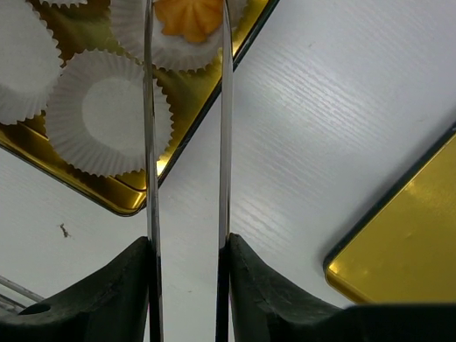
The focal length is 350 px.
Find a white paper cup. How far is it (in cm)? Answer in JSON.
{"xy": [94, 121], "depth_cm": 23.0}
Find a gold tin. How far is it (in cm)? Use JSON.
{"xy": [413, 252], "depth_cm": 27.1}
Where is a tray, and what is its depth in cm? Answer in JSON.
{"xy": [80, 29], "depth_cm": 20.8}
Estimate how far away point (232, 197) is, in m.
0.26
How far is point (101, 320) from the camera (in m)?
0.07
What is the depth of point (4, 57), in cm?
22.5
